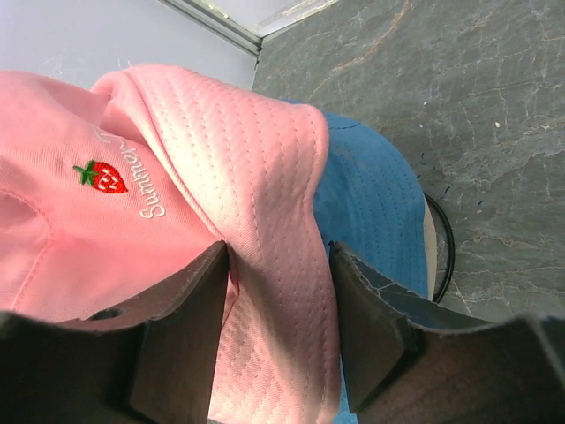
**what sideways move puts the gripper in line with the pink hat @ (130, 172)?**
5.9 cm left

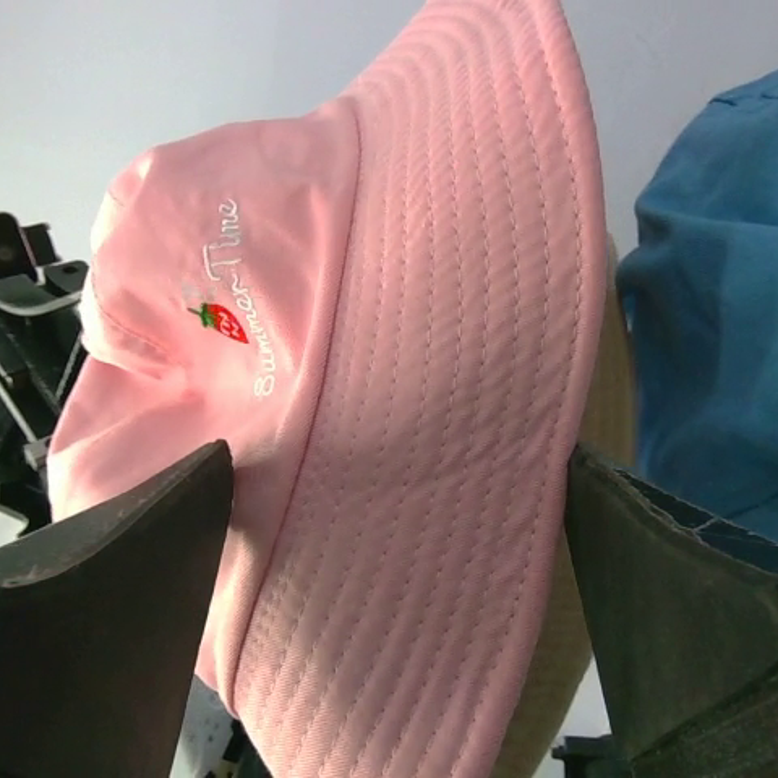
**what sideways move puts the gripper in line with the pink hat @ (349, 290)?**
1.1 cm left

